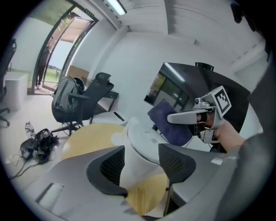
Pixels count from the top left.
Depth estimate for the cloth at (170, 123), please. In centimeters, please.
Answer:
16.2 cm.
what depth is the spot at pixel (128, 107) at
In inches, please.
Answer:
51.7 in.
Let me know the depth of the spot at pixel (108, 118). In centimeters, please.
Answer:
98.7 cm.
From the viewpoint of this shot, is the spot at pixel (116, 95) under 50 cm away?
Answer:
No.
